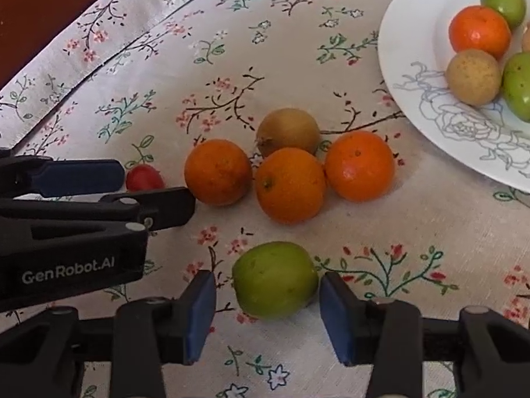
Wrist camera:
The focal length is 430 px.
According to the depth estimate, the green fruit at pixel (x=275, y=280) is 6.2 in from the camera.
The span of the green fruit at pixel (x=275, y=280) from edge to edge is 1.2 in.
